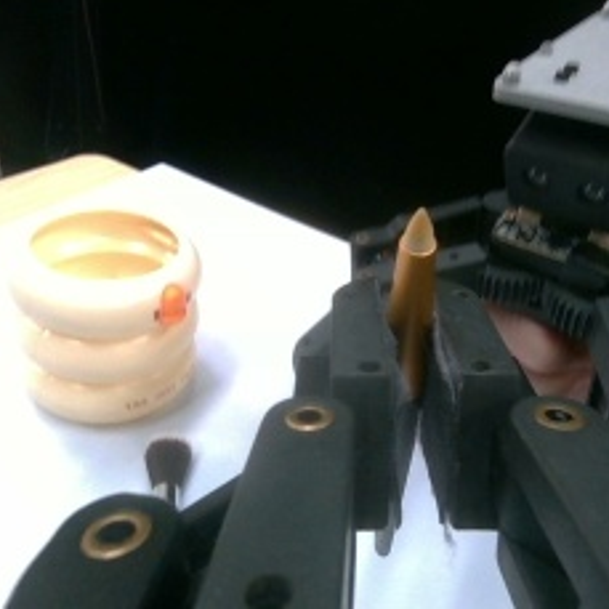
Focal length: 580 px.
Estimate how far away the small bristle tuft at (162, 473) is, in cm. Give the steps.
True size ~ 2.2 cm
Edges: (147, 473), (190, 473)
Size in pixels = 190 - 147 = 43 px
Depth = focal length * true size / size in pixels = 580 * 2.2 / 43 = 29.7 cm
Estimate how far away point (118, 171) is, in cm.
63.5
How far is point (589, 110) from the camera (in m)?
0.19
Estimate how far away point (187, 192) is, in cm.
59.4
